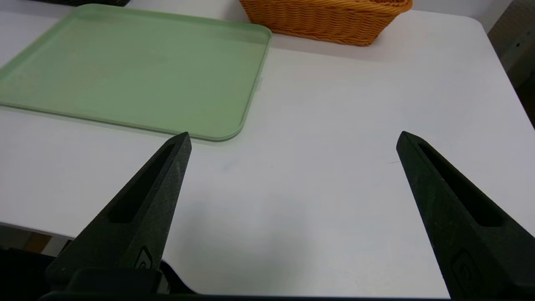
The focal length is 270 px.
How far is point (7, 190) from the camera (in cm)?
30.2
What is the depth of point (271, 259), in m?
0.269
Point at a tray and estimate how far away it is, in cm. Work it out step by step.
Position in the image: (126, 71)
Edges: (26, 48), (256, 86)
Apparent size = √((256 - 26)² + (86 - 48)²) = 233 px
Real size ≈ 38.5 cm
Depth = focal length · real size / apparent size = 270 · 38.5 / 233 = 44.6 cm
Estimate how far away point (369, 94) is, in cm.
41.1
